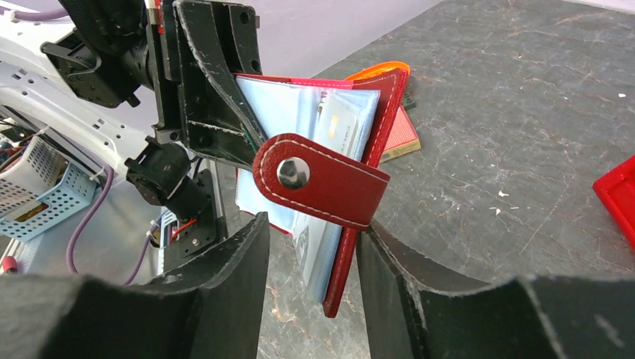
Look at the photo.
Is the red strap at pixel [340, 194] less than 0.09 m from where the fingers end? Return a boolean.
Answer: true
